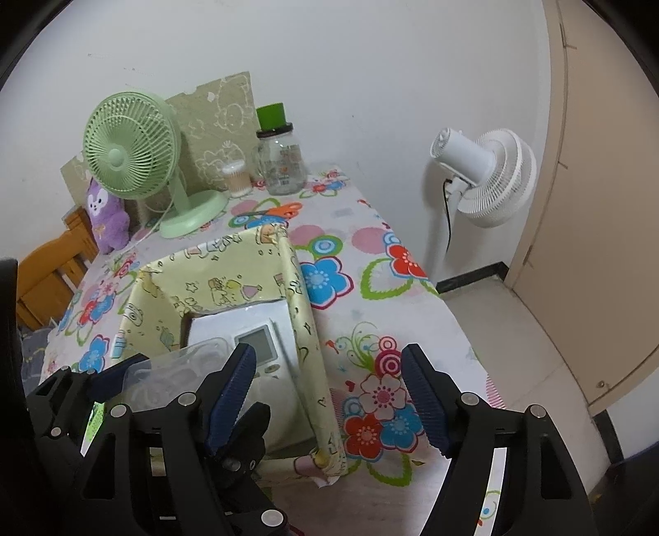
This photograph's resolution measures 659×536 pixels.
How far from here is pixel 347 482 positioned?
14.8 centimetres

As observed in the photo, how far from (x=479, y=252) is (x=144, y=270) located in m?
1.219

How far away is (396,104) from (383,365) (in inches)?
24.61

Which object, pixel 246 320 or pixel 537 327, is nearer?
pixel 246 320

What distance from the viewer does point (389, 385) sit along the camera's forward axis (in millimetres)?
202

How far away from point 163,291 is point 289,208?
0.278 m

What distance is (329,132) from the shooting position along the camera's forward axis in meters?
0.547

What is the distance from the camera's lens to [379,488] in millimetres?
141

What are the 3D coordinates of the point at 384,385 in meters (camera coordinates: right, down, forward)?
(0.049, 0.089, 0.203)

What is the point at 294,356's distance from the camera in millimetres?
220

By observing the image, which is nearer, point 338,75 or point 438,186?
point 338,75

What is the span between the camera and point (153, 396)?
0.383 ft

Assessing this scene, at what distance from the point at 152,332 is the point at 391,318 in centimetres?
23.3

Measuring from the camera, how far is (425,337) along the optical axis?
229mm

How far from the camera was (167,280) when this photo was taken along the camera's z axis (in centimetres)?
22.0

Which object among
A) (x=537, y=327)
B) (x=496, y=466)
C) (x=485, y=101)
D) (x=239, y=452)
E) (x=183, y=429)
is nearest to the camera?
(x=183, y=429)

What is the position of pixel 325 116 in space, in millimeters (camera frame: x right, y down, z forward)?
(-6, -398, 517)
